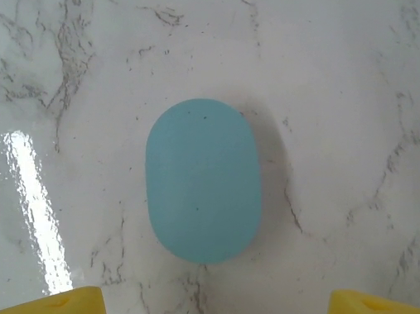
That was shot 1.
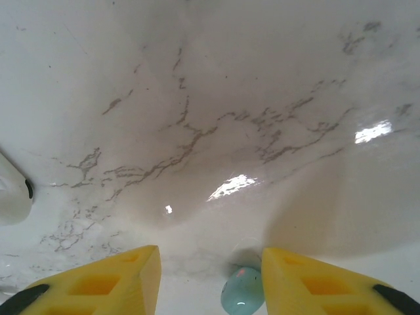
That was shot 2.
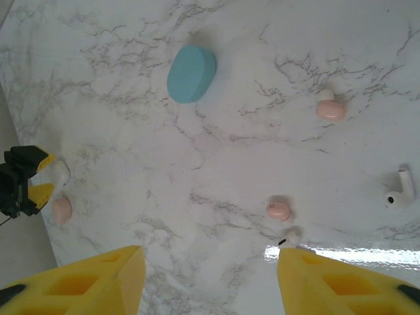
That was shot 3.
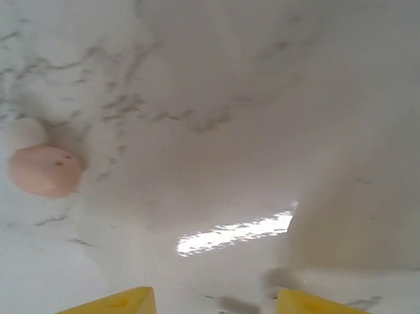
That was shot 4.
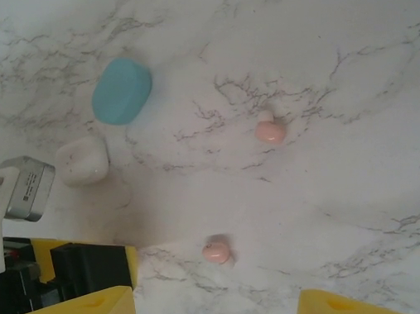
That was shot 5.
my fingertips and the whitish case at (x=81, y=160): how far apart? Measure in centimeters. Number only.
25.0
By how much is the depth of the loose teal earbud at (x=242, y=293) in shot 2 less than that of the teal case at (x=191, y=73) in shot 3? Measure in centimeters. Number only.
15.4
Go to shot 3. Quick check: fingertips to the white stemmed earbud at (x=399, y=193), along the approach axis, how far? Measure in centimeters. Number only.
8.2
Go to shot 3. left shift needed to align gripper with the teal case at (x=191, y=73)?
Yes.
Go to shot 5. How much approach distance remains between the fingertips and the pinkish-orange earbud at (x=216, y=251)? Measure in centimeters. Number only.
13.3
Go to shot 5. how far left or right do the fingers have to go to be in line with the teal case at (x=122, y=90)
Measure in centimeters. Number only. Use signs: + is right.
-7.9
